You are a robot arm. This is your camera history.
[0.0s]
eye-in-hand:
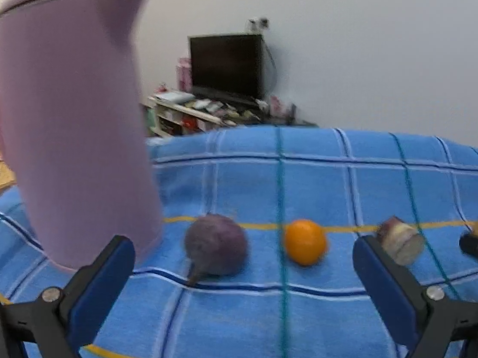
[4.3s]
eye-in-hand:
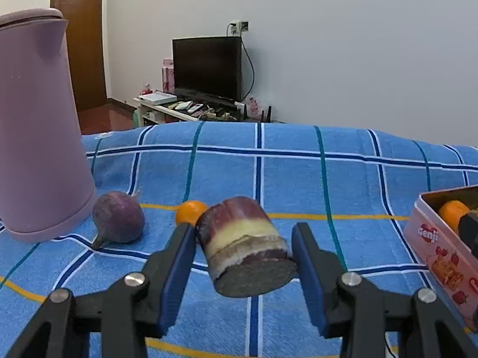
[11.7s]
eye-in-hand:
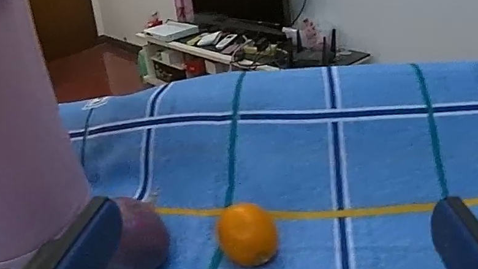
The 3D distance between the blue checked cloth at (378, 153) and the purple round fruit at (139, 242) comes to 178 mm.
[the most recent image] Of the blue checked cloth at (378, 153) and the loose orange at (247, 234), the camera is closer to the loose orange.
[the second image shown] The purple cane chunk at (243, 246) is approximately 32 mm in width.
